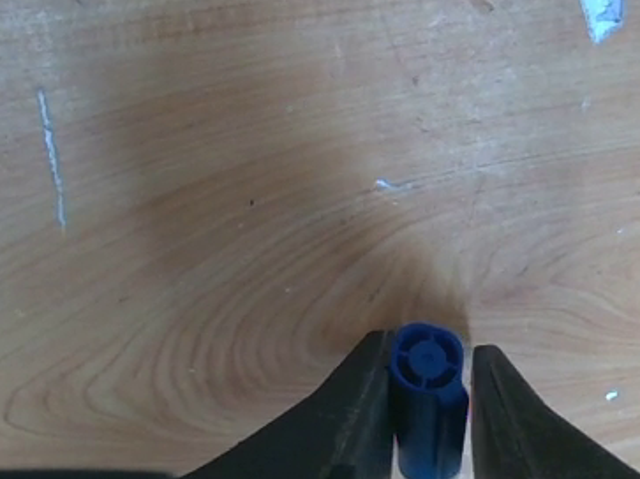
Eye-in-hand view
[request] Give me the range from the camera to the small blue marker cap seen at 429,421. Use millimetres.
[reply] 135 millimetres.
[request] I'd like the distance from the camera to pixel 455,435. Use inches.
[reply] 5.5 inches.
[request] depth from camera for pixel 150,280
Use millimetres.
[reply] 138 millimetres.
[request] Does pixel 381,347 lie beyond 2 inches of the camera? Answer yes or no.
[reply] Yes.
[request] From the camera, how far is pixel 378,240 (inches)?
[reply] 5.5 inches.
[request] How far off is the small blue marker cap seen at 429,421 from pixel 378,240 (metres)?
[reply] 0.034 metres.
